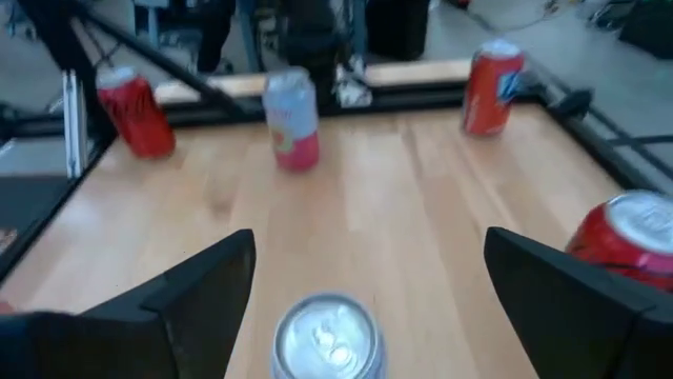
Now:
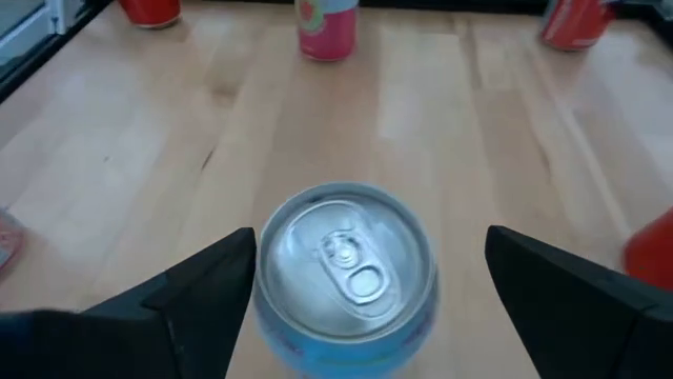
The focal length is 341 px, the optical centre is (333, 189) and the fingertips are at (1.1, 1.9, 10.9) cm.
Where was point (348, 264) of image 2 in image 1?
[329, 345]
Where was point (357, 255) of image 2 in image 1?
[333, 339]
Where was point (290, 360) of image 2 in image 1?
out of view
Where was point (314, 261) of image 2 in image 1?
[308, 345]
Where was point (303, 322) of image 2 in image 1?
out of view
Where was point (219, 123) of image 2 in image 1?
[219, 233]
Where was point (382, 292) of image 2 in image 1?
[349, 360]
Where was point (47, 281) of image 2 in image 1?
out of view
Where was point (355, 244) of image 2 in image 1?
[331, 333]
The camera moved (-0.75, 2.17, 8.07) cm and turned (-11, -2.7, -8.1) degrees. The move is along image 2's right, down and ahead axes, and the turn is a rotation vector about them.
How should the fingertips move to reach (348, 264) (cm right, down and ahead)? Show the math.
Match in image 1: (329, 345)
Lens distortion: small, but the point shifts too little to triangulate reliably
Estimated depth ≈ 10.0 cm
Right of the camera = (x - centre x) × depth / focal length = (348 - 333) × 10.0 / 341 = 0.4 cm
Down from the camera = (y - centre y) × depth / focal length = (264 - 189) × 10.0 / 341 = 2.2 cm
From the fingertips = (right, down, depth) - fingertips = (0.4, 2.2, 10.0) - (1.1, 1.9, 10.9) = (-0.7, 0.3, -0.9) cm
Would the fingertips close on that exact spot? yes
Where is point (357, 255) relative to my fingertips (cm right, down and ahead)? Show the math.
Match in image 1: (333, 339)
Lens distortion: small
Corrected for the turn = (333, 339) rotated by (11, 2.7, 8.1) degrees = (333, 266)
Disparity in x = 333 - 357 = -24 px
Pixels from centre = 333 - 333 = 0 px
Depth = (focal length × move right - pixels from centre × move ahead) / disparity = (341 × (-0.75) - 0 × 8.07) / (-24) = (-255.75 - 0) / (-24) = -255.75 / (-24) = 10.7 cm
Right of the camera = (x - centre x) × depth / focal length = (357 - 333) × 10.7 / 341 = 0.8 cm
Down from the camera = (y - centre y) × depth / focal length = (255 - 189) × 10.7 / 341 = 2.1 cm
From the fingertips = (right, down, depth) - fingertips = (0.8, 2.1, 10.7) - (1.1, 1.9, 10.9) = (-0.3, 0.2, -0.2) cm
Would the fingertips close on that exact spot? yes
